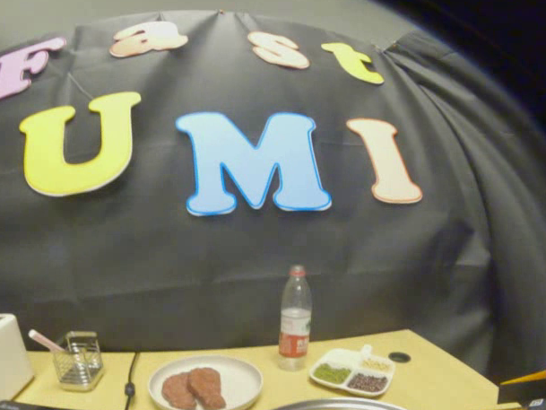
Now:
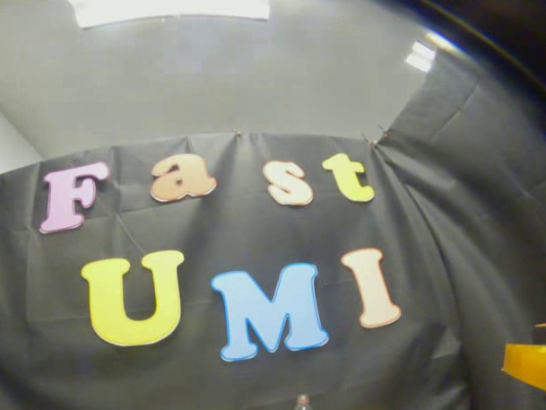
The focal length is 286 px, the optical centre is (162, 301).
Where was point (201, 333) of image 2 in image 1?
[161, 180]
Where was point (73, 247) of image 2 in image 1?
[16, 109]
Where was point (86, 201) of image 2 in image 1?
[36, 68]
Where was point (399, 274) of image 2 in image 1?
[418, 156]
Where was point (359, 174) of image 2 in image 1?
[365, 62]
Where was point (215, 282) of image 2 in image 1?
[181, 122]
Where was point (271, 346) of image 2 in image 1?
[254, 201]
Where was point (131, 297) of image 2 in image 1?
[73, 142]
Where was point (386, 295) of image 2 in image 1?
[404, 171]
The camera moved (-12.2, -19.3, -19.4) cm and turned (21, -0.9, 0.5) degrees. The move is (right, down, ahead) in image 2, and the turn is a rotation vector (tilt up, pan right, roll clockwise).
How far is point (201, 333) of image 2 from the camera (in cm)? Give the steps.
Same point in image 1: (161, 180)
Lens distortion: too large to triangulate
Estimated depth ≈ 89.6 cm
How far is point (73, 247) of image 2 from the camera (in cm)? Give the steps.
Same point in image 1: (16, 109)
Lens distortion: too large to triangulate
Estimated depth ≈ 102.5 cm
